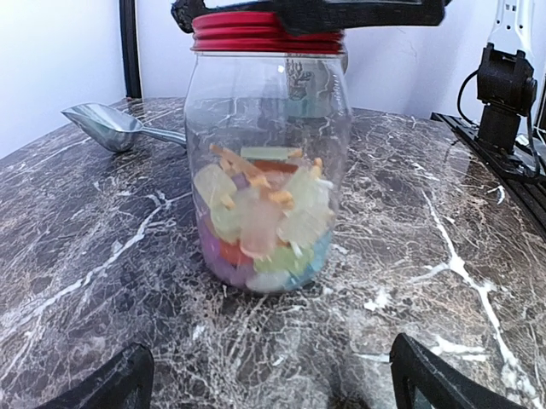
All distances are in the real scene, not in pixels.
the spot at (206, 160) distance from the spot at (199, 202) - 1.0 in
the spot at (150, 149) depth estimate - 12.9 in
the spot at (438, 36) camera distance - 17.7 in
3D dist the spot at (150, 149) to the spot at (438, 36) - 22.4 in
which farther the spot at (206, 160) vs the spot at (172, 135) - the spot at (172, 135)
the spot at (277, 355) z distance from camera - 4.7 in
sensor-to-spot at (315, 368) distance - 4.4 in
